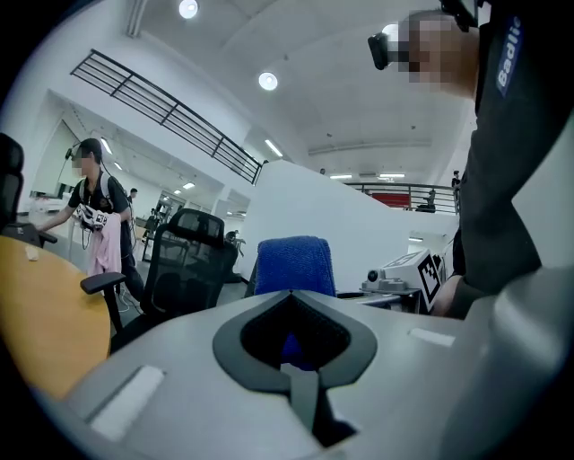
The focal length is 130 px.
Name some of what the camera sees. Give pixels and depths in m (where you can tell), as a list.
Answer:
- armrest [103,281]
- chair [184,260]: 0.653 m
- cloth [291,265]: 0.137 m

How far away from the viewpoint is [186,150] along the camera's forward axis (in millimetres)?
2518

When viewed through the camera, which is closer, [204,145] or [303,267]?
[303,267]

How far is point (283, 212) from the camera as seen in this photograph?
10.530 feet

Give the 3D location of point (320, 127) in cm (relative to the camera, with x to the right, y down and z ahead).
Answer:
(132.0, -408.0, 480.6)

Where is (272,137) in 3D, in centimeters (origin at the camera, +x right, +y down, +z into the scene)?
(-62.5, -335.8, 457.5)

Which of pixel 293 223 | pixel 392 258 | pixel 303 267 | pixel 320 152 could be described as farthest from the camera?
pixel 320 152

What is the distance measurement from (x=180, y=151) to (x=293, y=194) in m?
2.901

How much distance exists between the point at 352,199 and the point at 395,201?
199.6cm

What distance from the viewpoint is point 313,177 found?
3.043 meters

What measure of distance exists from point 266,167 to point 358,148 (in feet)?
13.669

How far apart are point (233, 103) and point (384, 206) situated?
501.5 centimetres

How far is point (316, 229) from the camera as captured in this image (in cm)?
261.5

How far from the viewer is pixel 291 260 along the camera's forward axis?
0.458 feet

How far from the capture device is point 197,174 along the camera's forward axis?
10.214ft

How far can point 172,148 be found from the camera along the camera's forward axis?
88.12 inches

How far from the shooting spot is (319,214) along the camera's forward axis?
2.674 metres

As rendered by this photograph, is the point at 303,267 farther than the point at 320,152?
No
